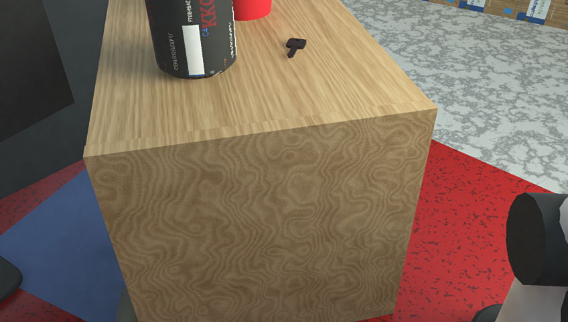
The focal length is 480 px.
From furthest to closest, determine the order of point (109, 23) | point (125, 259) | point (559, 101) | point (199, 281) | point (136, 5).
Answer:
point (559, 101)
point (136, 5)
point (109, 23)
point (199, 281)
point (125, 259)

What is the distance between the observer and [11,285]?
1.939 ft

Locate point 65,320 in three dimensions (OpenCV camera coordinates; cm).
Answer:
(-25.5, 18.6, 56.4)

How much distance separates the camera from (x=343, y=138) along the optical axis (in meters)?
0.389

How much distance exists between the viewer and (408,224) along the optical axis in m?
0.473

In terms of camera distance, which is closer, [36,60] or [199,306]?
[199,306]

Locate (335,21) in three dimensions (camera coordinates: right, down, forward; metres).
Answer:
(0.058, -0.155, 0.538)

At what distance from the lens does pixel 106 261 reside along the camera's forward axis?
0.632 meters

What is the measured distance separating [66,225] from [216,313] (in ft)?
1.030

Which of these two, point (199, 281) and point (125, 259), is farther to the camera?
point (199, 281)

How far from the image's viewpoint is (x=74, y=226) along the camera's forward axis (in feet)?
2.239

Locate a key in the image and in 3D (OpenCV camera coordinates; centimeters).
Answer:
[295, 45], at (1.1, -11.5, 48.2)

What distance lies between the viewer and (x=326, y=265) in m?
0.483

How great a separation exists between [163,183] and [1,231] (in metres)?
0.435

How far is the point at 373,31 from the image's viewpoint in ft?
9.305

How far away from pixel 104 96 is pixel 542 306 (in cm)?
42.0

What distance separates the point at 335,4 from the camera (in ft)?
1.897

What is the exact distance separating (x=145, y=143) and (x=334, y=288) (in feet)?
0.861
